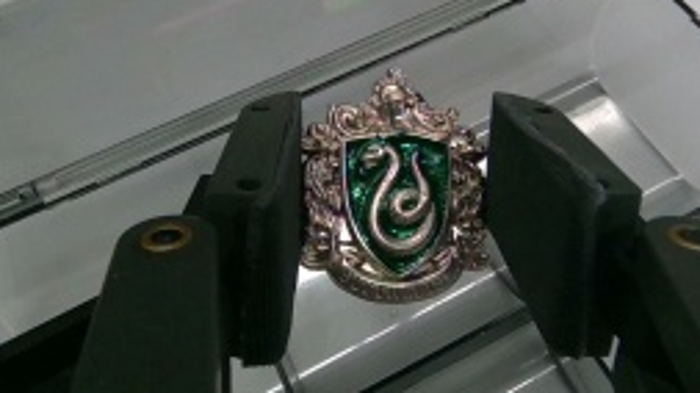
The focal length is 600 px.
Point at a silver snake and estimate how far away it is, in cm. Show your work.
Location: (408, 206)
Edge pixels: (393, 148), (405, 255)
Size in the image = √((405 − 393)² + (255 − 148)²) = 108 px
Real size ≈ 1.8 cm
Distance = focal length × real size ÷ size in the image = 600 × 1.8 ÷ 108 = 10.0 cm
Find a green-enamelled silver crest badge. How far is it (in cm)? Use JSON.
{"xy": [391, 156], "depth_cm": 10.0}
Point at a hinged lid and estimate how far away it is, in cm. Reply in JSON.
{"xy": [106, 62], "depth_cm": 20.1}
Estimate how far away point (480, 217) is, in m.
0.099
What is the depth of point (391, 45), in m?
0.143
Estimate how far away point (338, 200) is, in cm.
9.9
